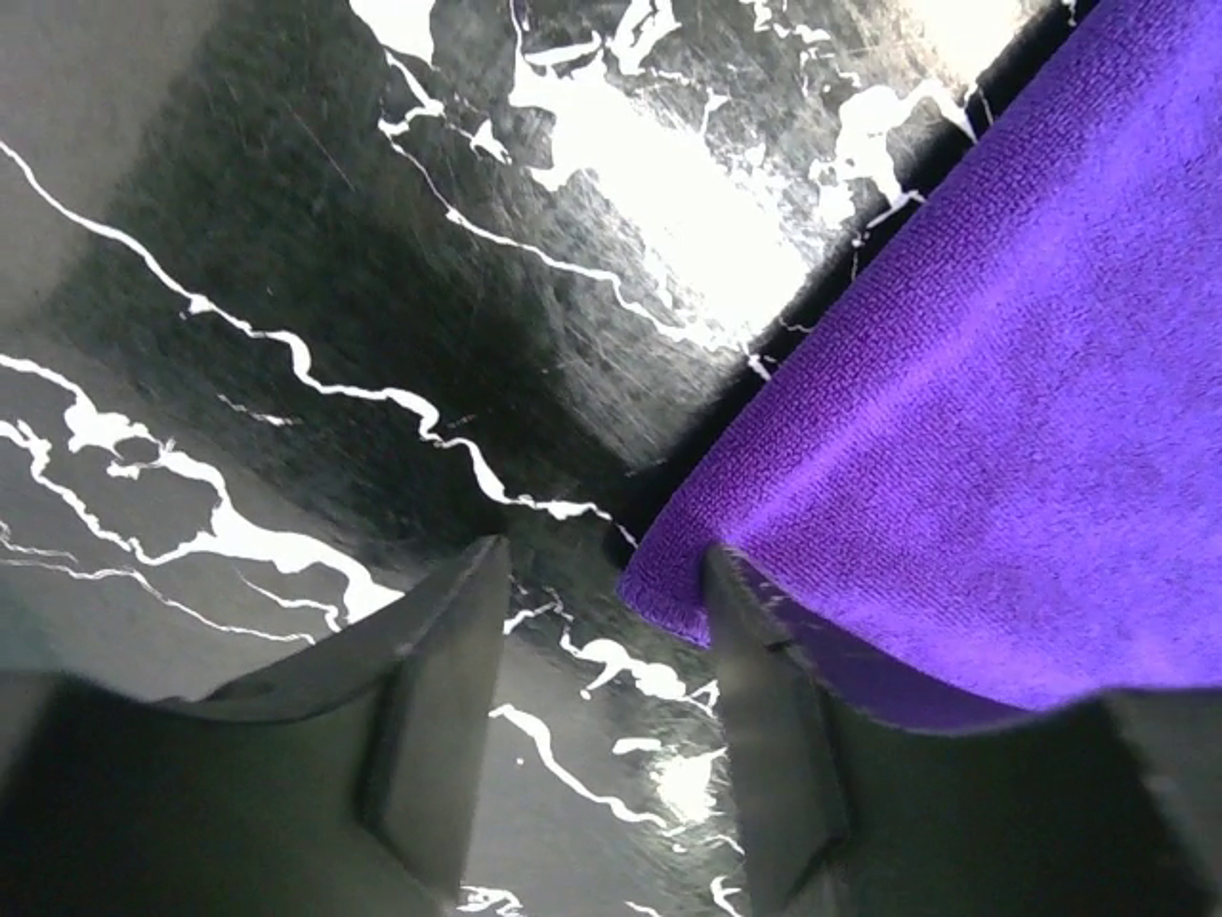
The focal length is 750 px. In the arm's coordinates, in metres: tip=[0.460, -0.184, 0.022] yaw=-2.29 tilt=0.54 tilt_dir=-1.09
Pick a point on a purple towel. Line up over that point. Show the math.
Purple towel: pixel (974, 476)
Going straight down, the gripper lands at: (597, 545)
Gap right in the image ≈ 0.082 m
Gap up in the image ≈ 0.013 m
Image right, in the arm's axes = (cos(yaw), sin(yaw)) = (cos(-2.29), sin(-2.29)) = (-0.659, -0.752)
Image up, in the arm's axes = (-sin(yaw), cos(yaw)) = (0.752, -0.659)
Move = gap right × image right + gap up × image up = 0.082 × (-0.659, -0.752) + 0.013 × (0.752, -0.659) = (-0.044, -0.070) m
New position = tip + move = (0.460, -0.184) + (-0.044, -0.070) = (0.416, -0.254) m
Length of the move = √((-0.044)² + (-0.070)²) = 0.083 m
Lined up to begin with (within 0.02 m)? 0.083 ≥ 0.02, so no
